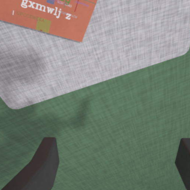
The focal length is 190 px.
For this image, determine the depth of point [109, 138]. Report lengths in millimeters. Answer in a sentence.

The range from the camera to point [109, 138] is 434 mm.

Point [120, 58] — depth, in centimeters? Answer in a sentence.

Seen from the camera, point [120, 58] lies at a depth of 29.1 cm.

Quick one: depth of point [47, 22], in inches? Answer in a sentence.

From where the picture was taken, point [47, 22] is about 8.7 in away.

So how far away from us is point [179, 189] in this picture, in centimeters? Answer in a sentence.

Point [179, 189] has a depth from the camera of 83.9 cm.

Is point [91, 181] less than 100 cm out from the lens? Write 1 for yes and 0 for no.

1

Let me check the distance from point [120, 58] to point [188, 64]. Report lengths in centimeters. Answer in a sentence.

Taking depth into account, point [120, 58] and point [188, 64] are 13.3 cm apart.

